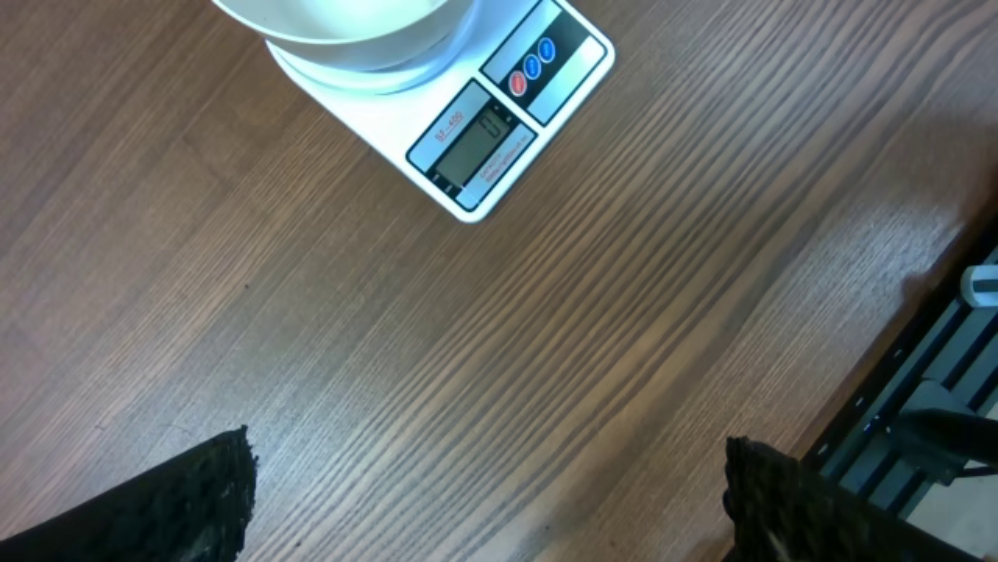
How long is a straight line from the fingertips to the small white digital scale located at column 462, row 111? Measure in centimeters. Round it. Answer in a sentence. The small white digital scale lies roughly 26 centimeters from the fingertips.
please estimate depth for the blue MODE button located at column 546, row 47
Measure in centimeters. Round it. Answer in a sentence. Seen from the camera, the blue MODE button located at column 546, row 47 lies at a depth of 32 centimeters.
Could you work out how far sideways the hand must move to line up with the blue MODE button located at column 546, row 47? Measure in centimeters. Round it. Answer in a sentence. The side-to-side move that centers the gripper on the blue MODE button located at column 546, row 47 is 3 centimeters to the right.
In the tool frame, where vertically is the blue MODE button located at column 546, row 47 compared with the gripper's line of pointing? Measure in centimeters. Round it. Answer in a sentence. To bring the jaws onto the blue MODE button located at column 546, row 47 vertically in the wrist view, the gripper should travel 6 centimeters up.
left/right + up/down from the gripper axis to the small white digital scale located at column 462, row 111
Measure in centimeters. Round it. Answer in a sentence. To line the gripper up with the small white digital scale located at column 462, row 111 in its own frame, it should move 2 centimeters to the left and 3 centimeters up.
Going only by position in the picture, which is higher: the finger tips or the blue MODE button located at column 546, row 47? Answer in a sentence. The blue MODE button located at column 546, row 47 is higher in the picture.
